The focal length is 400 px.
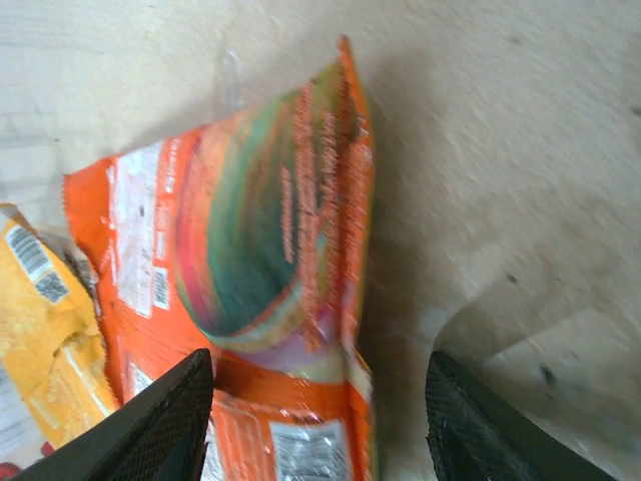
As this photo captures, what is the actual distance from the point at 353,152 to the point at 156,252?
0.071 meters

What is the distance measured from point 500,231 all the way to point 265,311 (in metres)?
0.051

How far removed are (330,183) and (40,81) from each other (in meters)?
0.229

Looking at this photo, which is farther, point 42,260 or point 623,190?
point 42,260

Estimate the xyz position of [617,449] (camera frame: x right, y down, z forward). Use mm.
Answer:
(56, 40, 74)

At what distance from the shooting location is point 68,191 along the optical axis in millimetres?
177

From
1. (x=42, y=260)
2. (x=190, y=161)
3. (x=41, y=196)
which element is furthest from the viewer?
(x=41, y=196)

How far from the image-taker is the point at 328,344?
0.265ft

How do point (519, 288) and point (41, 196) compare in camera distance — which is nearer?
point (519, 288)

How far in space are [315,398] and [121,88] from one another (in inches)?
5.85

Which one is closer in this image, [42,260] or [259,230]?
[259,230]

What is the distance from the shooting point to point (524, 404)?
0.273 ft

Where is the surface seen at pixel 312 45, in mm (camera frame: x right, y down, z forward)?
(-1, -47, 95)

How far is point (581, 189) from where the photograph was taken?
0.219 ft

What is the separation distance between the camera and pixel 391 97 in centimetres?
8.5

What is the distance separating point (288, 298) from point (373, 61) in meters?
0.054

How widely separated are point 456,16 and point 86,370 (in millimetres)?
225

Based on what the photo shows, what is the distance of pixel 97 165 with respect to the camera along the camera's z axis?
180mm

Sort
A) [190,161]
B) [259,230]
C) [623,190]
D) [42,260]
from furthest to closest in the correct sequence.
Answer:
[42,260]
[190,161]
[259,230]
[623,190]

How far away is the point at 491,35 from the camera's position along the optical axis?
0.070 m

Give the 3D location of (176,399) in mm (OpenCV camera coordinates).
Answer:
(-27, 30, 74)

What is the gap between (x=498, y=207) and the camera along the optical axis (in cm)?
7.7

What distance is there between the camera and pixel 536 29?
6.5cm
